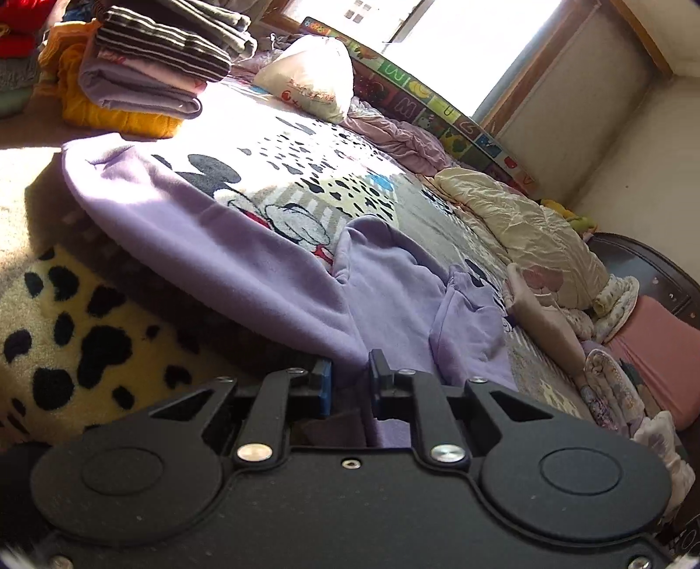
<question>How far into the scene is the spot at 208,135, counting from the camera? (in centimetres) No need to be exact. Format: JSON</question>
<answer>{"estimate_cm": 43}</answer>
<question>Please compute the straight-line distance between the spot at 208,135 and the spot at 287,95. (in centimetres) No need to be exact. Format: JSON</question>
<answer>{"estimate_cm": 77}</answer>
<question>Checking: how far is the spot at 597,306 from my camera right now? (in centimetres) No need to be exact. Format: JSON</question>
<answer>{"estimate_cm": 103}</answer>
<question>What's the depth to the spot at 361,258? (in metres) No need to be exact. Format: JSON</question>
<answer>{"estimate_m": 0.39}</answer>
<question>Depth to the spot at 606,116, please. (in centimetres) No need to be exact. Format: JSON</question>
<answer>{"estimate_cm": 149}</answer>
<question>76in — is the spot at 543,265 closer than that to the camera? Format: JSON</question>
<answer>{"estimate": true}</answer>
